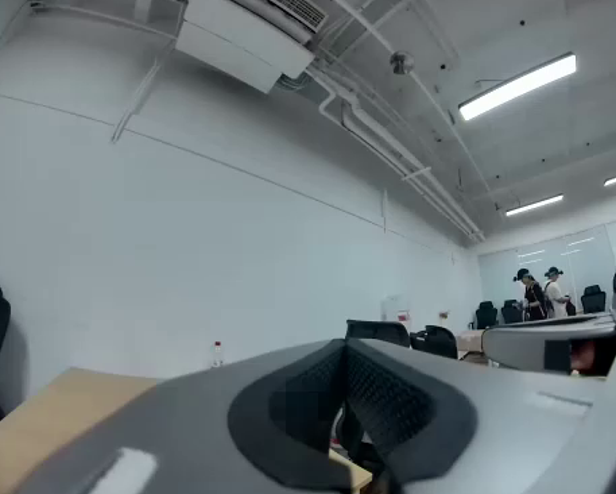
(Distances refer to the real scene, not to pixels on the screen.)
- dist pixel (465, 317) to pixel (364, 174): 4.13 m.
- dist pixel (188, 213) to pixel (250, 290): 0.61 m.
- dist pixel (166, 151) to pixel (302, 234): 1.13 m.
